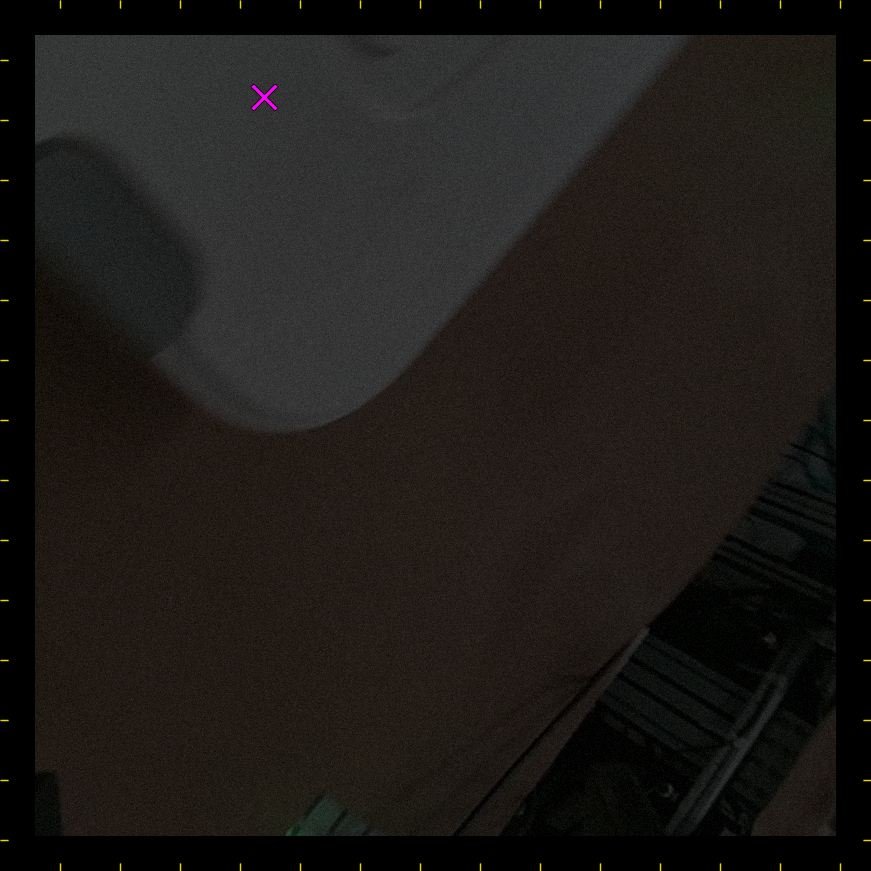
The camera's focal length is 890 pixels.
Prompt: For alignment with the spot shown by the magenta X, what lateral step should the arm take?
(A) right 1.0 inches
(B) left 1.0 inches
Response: (B) left 1.0 inches

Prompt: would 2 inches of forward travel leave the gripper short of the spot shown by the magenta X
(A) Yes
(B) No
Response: (A) Yes

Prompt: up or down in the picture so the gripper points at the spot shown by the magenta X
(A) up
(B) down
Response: (A) up

